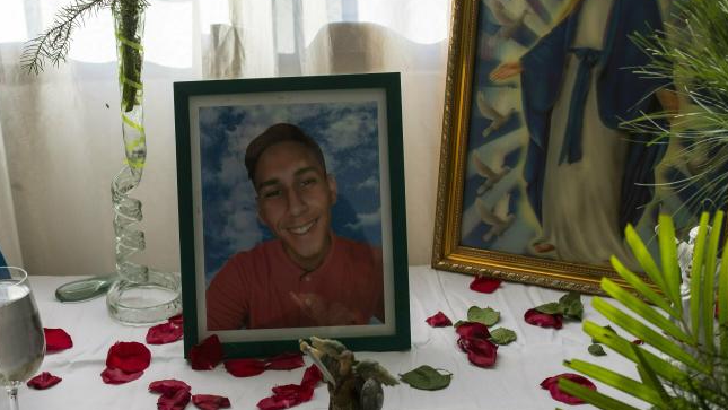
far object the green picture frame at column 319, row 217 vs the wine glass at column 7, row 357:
green picture frame
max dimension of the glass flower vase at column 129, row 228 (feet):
1.1
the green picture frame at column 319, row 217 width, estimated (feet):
0.7
